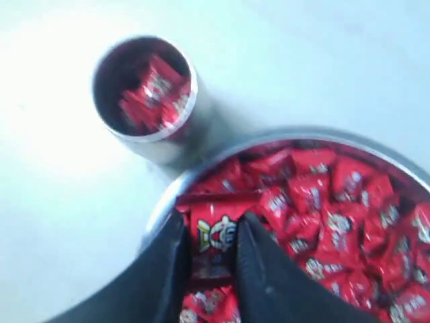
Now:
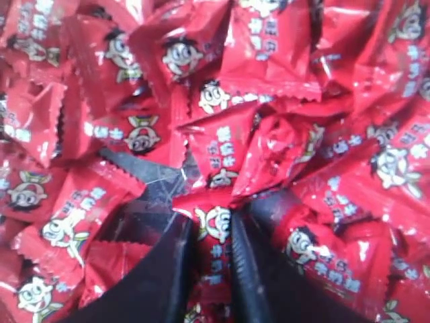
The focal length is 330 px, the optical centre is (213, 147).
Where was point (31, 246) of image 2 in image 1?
out of view
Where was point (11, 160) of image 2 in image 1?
hidden
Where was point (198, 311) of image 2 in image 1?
out of view
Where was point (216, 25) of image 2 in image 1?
[314, 228]
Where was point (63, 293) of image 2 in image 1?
out of view
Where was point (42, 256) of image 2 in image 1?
out of view
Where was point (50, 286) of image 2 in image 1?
out of view
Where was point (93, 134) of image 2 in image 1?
hidden
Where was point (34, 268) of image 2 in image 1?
out of view
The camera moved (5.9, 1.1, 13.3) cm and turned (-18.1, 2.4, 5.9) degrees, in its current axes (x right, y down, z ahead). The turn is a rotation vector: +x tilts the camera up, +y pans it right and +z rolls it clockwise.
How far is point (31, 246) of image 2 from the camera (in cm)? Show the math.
Same point in image 1: out of view, so can't triangulate
Estimated depth ≈ 11.7 cm
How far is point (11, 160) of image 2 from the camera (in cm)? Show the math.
Same point in image 1: hidden, so can't triangulate
Estimated depth ≈ 11.5 cm
